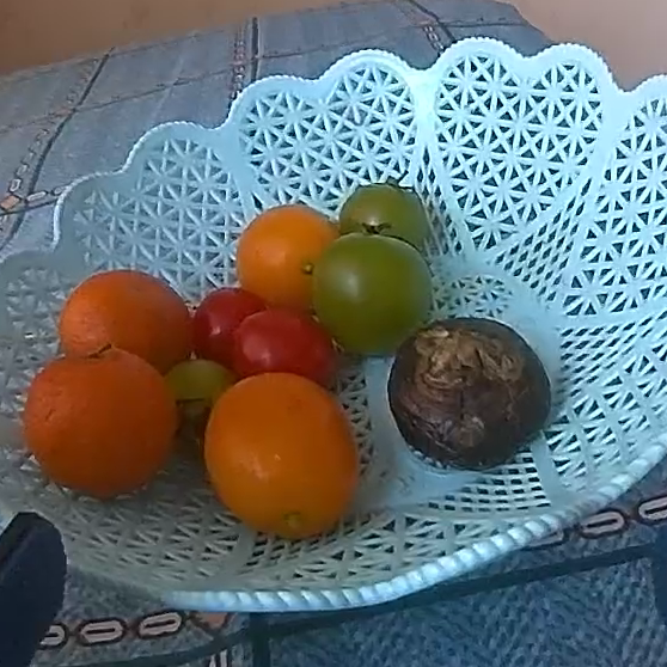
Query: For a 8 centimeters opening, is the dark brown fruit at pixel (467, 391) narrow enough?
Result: yes
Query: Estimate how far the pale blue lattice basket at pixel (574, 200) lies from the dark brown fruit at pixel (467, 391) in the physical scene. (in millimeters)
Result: 89
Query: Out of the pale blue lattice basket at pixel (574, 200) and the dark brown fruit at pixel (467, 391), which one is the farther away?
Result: pale blue lattice basket
